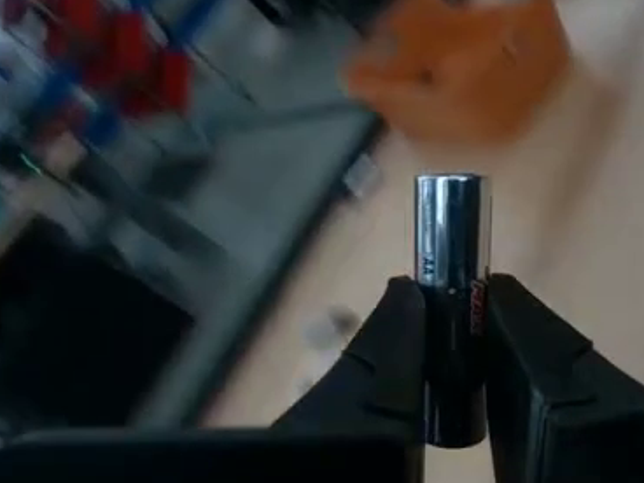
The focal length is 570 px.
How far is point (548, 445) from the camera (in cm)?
5.7
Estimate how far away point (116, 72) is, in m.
3.457
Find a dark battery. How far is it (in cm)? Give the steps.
Location: (452, 195)
Endpoints: (453, 175), (453, 447)
Apparent size = 447 - 175 = 272 px
Real size ≈ 4.3 cm
Depth = focal length * real size / apparent size = 570 * 4.3 / 272 = 9.0 cm
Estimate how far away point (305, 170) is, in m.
2.736
